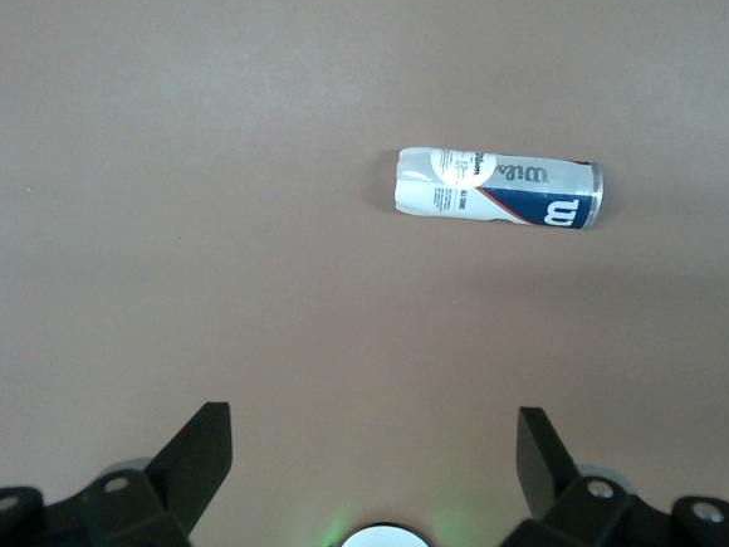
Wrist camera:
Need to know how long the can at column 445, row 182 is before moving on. Roughly 21.4 cm.
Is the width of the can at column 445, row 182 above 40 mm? yes
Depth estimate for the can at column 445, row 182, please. The depth is 51.1 cm.
